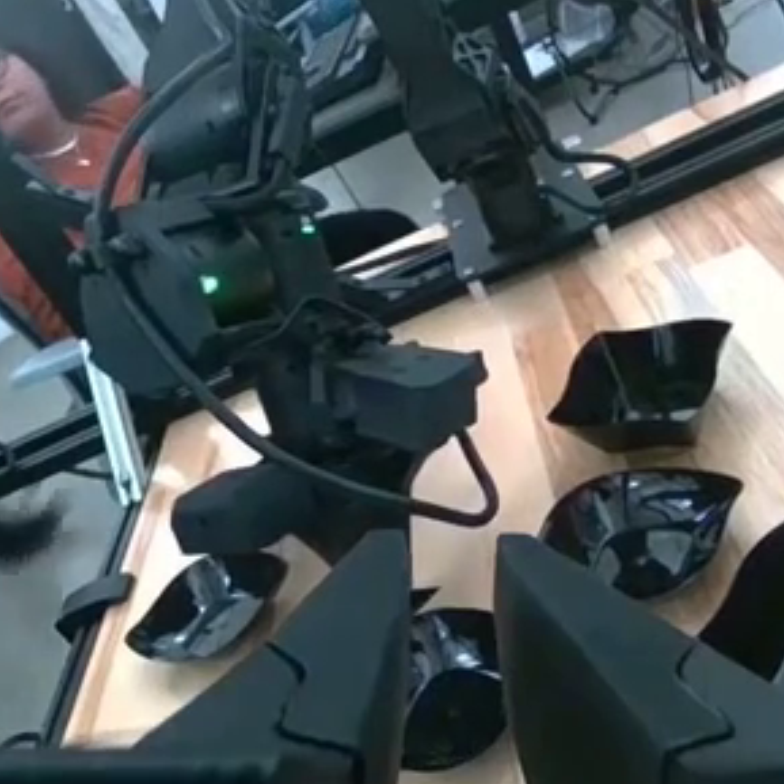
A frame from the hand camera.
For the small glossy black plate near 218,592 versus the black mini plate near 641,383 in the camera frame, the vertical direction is down.
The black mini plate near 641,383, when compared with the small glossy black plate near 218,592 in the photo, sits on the right.
